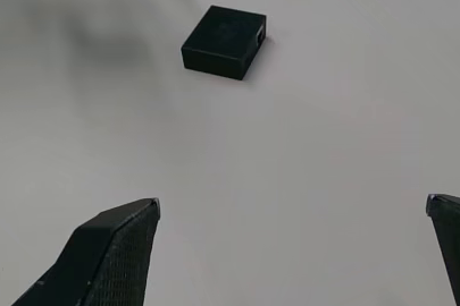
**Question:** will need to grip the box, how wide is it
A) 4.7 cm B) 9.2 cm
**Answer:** A) 4.7 cm

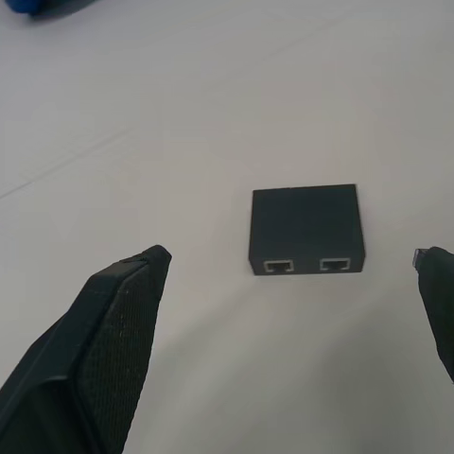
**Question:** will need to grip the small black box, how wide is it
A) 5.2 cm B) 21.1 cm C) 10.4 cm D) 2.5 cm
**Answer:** A) 5.2 cm

